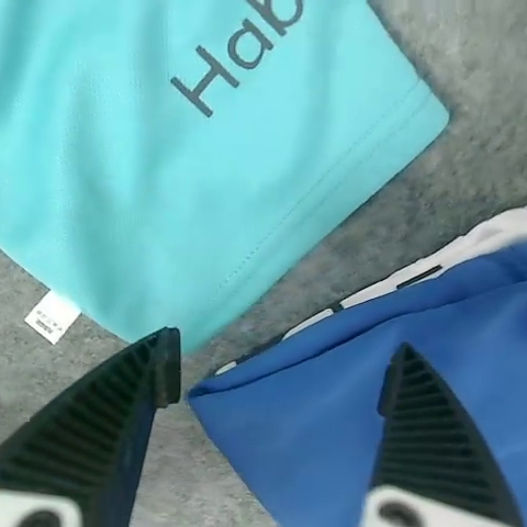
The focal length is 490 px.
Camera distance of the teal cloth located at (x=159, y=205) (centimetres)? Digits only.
19.6
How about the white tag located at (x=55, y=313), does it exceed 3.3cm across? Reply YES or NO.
NO
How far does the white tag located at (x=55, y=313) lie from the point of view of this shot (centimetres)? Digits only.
21.1
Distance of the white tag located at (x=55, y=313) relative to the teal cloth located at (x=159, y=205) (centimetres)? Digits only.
6.5
